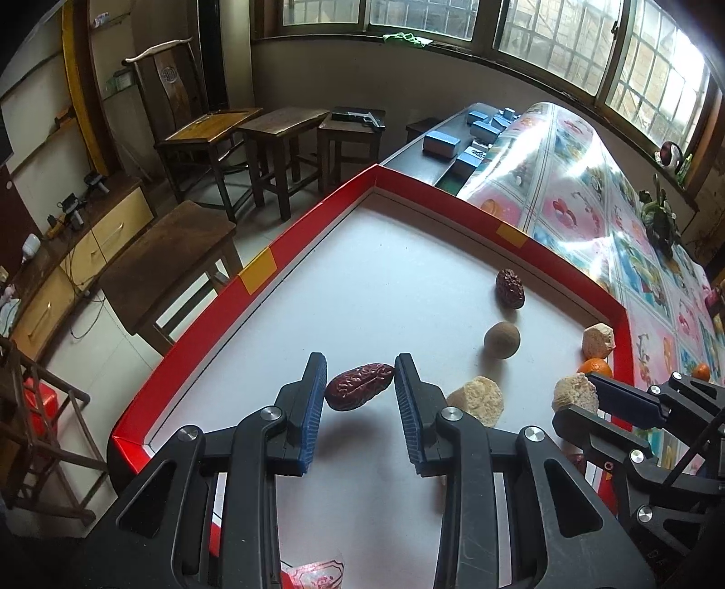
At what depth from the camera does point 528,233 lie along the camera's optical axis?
0.238 metres

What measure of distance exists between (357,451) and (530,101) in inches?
55.25

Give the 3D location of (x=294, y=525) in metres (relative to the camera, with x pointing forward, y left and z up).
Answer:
(0.095, 0.030, -0.107)

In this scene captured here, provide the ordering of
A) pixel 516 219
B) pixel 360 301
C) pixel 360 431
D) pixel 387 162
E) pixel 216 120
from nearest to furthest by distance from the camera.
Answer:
pixel 360 431, pixel 360 301, pixel 516 219, pixel 387 162, pixel 216 120

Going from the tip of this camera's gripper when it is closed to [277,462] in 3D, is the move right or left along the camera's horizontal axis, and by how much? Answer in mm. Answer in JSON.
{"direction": "left", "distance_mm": 22}

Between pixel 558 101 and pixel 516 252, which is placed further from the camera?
pixel 558 101

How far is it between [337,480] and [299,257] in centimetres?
13.4

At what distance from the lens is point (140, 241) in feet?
1.893

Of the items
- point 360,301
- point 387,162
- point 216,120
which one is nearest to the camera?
point 360,301

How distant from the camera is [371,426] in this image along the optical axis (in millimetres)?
127

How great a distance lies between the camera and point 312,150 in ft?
4.837

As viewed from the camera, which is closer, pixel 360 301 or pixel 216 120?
pixel 360 301

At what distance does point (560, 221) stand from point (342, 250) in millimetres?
261

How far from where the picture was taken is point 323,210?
18.1 cm

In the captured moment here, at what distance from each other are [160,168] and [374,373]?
190.0 cm

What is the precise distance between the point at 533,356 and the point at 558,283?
8.1cm

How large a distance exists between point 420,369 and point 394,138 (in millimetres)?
1479

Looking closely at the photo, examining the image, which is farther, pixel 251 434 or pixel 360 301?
pixel 360 301

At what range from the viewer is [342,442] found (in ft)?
0.397

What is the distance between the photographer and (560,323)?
0.569ft

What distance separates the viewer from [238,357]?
5.53 inches

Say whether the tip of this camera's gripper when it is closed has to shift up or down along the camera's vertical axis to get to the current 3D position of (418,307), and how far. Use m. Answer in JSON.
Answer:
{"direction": "up", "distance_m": 0.028}

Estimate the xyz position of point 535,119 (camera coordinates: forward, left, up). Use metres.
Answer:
(0.342, -0.308, 0.309)

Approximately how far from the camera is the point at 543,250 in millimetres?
184

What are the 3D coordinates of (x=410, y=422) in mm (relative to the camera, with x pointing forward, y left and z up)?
(83, -17, -41)

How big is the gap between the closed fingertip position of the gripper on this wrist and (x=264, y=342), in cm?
5.6

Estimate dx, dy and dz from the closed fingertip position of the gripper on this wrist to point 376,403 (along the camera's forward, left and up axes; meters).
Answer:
(0.003, -0.009, -0.019)
